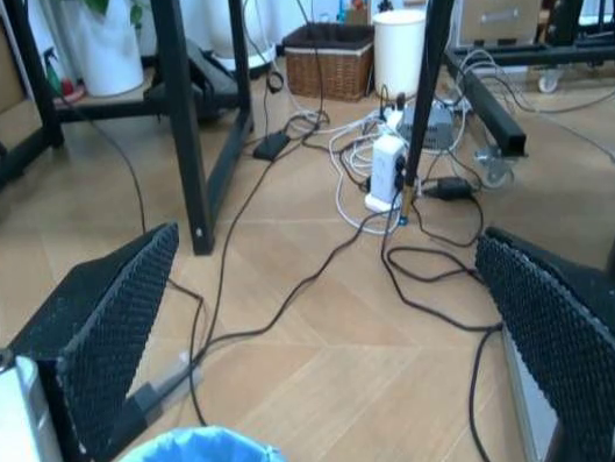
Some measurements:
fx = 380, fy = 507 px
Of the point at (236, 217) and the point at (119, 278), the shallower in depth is the point at (119, 278).
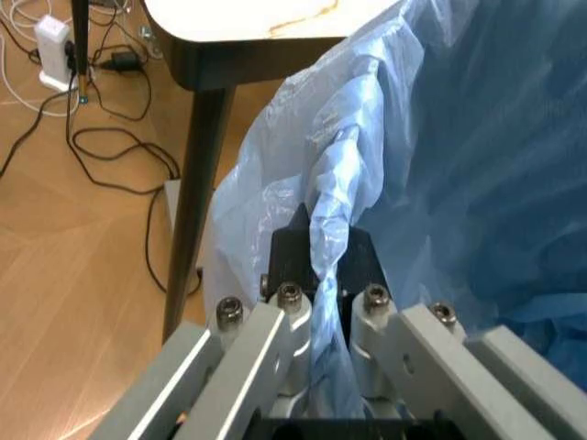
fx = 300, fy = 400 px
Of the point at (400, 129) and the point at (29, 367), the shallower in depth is the point at (400, 129).
